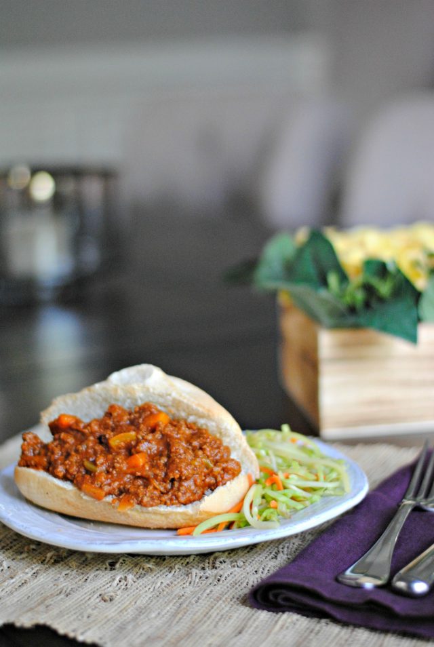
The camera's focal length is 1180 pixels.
How long is the white bread bun physically? No need to be exact. About 15 cm.
Whats the length of the sloppy joe sandwich
No need to be exact. About 15 cm.
Longest visible extent of the ground beef filling? No need to be exact. About 14 cm.
